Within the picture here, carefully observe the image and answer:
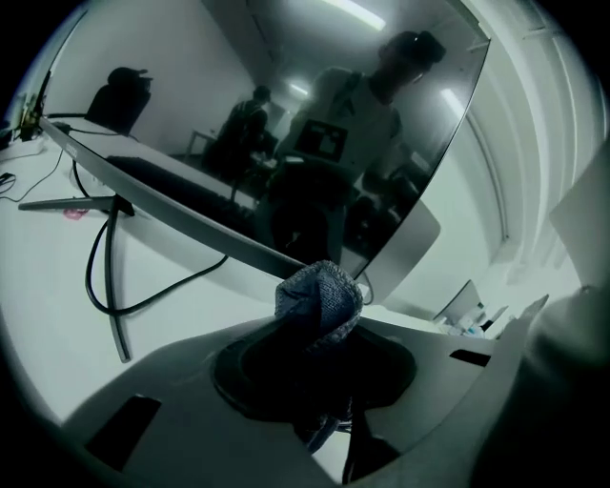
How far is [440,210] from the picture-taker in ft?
1.800

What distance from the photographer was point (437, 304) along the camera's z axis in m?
0.888

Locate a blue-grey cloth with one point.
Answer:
(321, 300)

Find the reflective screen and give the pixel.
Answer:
[287,125]

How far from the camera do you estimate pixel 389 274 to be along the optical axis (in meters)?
0.290

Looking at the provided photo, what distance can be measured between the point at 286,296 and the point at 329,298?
0.028m

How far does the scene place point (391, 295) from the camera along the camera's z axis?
2.375 ft

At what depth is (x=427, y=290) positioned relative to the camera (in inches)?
30.38

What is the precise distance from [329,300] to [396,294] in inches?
33.53

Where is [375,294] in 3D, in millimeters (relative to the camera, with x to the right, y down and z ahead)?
(154, 123, 313)

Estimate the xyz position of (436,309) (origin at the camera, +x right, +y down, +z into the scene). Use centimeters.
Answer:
(106.5, 55.9, 92.1)

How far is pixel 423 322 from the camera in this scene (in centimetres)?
46.5

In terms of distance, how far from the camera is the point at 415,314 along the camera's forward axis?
0.867m

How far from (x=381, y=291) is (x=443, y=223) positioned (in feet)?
2.041

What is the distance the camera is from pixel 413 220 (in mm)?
237
